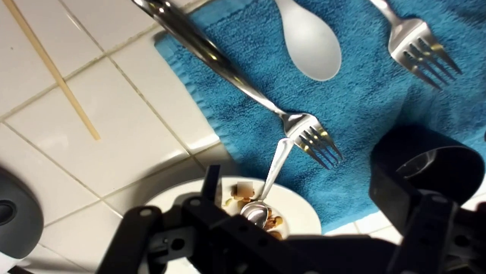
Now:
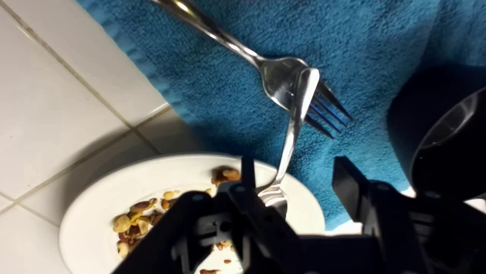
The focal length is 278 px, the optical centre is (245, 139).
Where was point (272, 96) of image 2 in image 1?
[289, 136]
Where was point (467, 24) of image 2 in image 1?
[429, 101]
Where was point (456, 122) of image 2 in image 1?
[422, 164]
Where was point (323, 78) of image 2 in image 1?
[325, 127]
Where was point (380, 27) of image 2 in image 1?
[367, 100]
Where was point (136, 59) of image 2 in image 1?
[202, 106]
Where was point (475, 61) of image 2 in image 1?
[435, 124]
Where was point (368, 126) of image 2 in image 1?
[356, 161]
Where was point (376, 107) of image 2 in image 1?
[362, 149]
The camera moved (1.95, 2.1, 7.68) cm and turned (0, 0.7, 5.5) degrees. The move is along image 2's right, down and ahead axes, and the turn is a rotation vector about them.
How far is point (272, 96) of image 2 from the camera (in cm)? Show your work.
Same point in image 1: (289, 136)
Lens distortion: small
With the camera's turn undone = (289, 136) rotated by (0, -0.7, -5.5) degrees = (285, 132)
Disparity in y = 132 − 96 = 36 px
Pixels from centre = 132 − 139 = -7 px
Depth = (focal length × move down − pixels from centre × move ahead) / disparity = (278 × 2.1 − (-7) × 7.68) / 36 = (583.8 − (-53.76)) / 36 = 637.56 / 36 = 17.7 cm
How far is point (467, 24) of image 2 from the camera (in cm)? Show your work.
Same point in image 1: (429, 101)
Lens distortion: small
With the camera's turn undone = (429, 101) rotated by (0, -0.7, -5.5) degrees = (420, 84)
Disparity in y = 84 − 24 = 60 px
Pixels from centre = 84 − 139 = -55 px
Depth = (focal length × move down − pixels from centre × move ahead) / disparity = (278 × 2.1 − (-55) × 7.68) / 60 = (583.8 − (-422.4)) / 60 = 1006.2 / 60 = 16.8 cm
